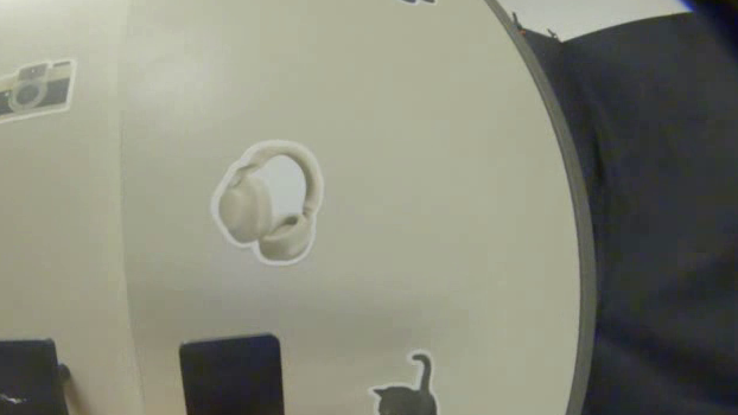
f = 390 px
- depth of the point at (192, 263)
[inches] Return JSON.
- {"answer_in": 4.8}
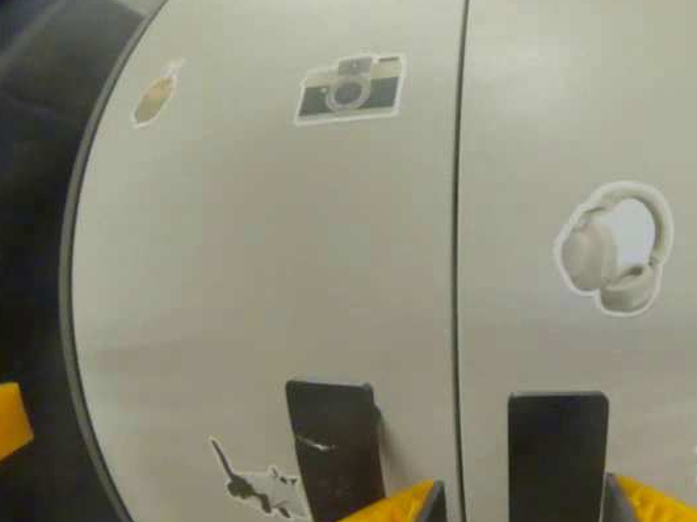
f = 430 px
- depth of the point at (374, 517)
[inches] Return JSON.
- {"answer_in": 4.1}
